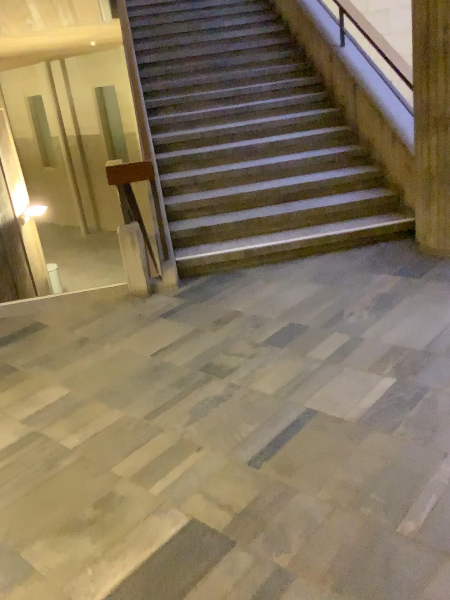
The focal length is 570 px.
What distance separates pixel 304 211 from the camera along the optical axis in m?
4.73

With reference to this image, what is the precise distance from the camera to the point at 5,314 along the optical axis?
419 cm

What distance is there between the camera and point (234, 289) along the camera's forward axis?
13.2ft

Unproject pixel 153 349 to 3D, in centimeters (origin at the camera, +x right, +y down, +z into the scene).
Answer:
(-41, 28, 329)

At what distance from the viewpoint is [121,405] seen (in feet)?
9.04

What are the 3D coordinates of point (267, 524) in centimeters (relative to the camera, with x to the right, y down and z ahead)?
(14, 75, 192)

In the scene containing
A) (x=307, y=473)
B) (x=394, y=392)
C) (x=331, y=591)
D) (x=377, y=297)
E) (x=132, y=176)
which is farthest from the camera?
(x=132, y=176)

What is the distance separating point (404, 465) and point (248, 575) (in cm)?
73

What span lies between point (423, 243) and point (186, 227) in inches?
73.3

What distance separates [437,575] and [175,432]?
3.93 feet

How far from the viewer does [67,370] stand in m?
3.18

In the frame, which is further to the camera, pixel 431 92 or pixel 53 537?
pixel 431 92

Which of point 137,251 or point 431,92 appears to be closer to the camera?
point 431,92

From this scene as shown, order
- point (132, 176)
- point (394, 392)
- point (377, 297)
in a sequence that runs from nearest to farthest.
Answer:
point (394, 392)
point (377, 297)
point (132, 176)

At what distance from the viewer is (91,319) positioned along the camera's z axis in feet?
12.7

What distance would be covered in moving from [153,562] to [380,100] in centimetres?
427

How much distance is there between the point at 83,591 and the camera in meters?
1.76

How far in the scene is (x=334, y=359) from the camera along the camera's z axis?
9.52 ft

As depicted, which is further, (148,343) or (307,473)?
(148,343)

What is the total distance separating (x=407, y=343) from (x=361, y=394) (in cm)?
54

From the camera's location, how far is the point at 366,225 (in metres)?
4.56

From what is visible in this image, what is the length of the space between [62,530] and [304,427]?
3.35ft

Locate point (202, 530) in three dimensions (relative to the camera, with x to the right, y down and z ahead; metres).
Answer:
(-0.08, 0.77, 1.94)
